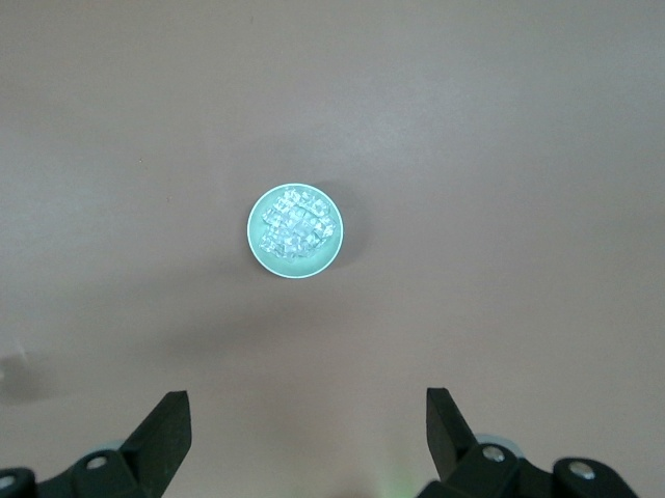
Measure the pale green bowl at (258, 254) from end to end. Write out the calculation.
Actual size ≈ 13.6 cm
Edge pixels: (246, 231), (343, 231)
Size in pixels = 343 − 246 = 97 px
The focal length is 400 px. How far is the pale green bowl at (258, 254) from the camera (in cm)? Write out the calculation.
Depth = focal length × actual size / size in pixels = 400 × 13.6 / 97 = 56.1 cm
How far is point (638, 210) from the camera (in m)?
0.615
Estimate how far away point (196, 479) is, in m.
0.683
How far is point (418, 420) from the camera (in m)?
0.670
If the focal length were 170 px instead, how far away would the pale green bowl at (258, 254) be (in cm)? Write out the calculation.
Depth = focal length × actual size / size in pixels = 170 × 13.6 / 97 = 23.8 cm
